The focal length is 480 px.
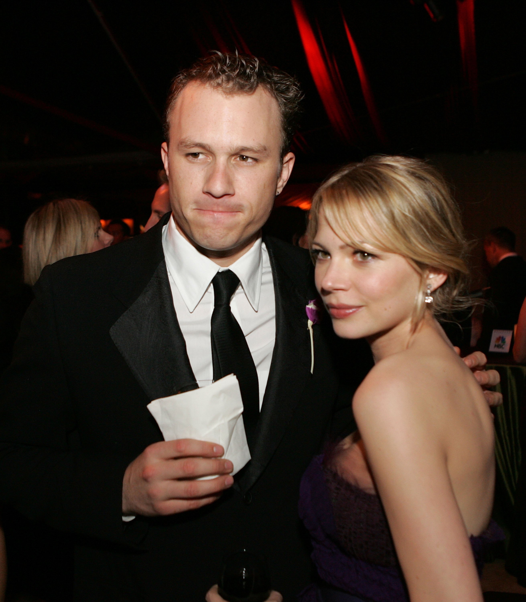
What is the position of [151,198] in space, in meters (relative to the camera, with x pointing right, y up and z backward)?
(-2.45, 2.26, -10.65)

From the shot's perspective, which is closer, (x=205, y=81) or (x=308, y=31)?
(x=205, y=81)

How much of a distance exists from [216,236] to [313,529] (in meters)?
0.89

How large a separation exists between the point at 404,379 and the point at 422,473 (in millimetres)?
207

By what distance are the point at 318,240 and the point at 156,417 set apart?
2.21 ft

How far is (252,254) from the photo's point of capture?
5.28ft

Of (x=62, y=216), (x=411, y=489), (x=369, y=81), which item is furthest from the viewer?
(x=369, y=81)

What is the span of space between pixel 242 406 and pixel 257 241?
72cm

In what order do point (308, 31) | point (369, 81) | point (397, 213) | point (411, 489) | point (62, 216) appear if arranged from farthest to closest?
point (369, 81)
point (308, 31)
point (62, 216)
point (397, 213)
point (411, 489)

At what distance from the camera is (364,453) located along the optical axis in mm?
1321

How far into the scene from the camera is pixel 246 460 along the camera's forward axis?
115 centimetres

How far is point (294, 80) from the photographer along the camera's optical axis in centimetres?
161

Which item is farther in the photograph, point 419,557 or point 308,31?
point 308,31

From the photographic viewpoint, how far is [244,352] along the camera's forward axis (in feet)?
4.70

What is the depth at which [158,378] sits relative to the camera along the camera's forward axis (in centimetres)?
132

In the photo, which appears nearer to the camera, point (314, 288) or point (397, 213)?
point (397, 213)

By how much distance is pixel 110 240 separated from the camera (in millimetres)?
3361

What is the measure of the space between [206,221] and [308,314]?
18.2 inches

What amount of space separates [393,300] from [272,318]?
45 cm

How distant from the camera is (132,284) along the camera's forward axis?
144 centimetres

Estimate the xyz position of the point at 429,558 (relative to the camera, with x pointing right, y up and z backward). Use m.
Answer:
(0.35, -0.54, -1.01)

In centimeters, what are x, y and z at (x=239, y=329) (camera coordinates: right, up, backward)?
(-7, -9, -146)

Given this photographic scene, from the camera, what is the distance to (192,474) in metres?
1.04
